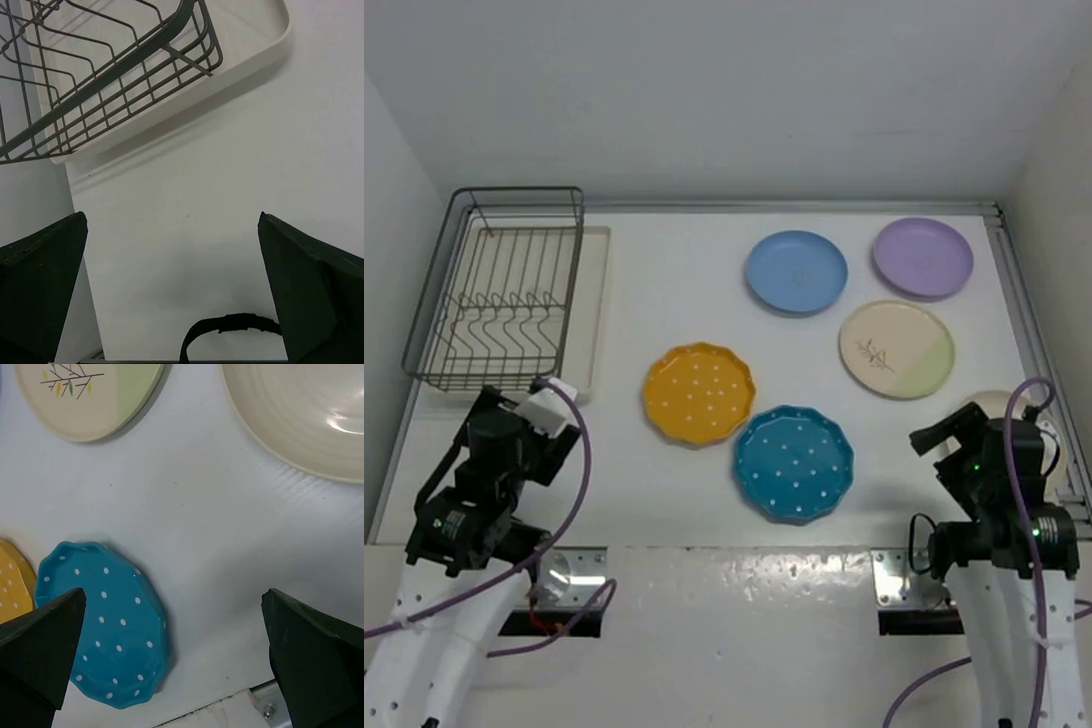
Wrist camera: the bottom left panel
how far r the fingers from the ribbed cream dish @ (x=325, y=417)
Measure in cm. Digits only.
15.2

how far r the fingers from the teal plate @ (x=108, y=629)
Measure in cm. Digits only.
21.1

